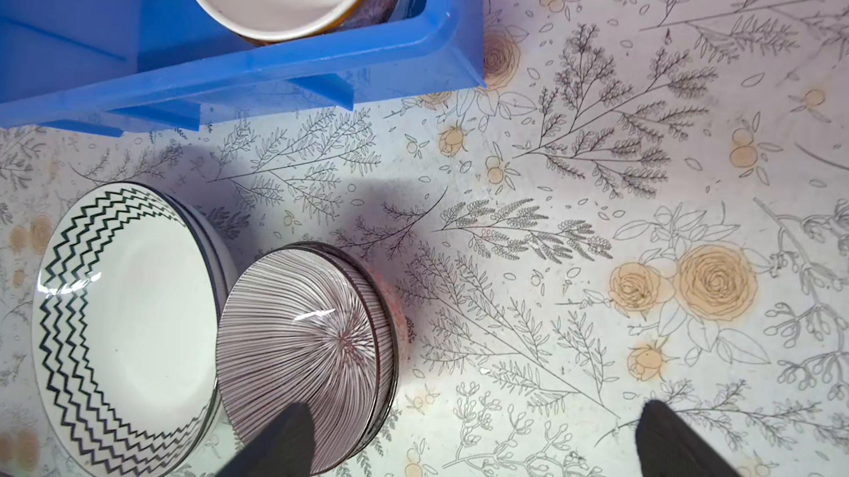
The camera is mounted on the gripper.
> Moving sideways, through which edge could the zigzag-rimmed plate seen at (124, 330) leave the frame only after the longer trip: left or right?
right
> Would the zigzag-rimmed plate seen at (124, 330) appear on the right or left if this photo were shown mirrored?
right
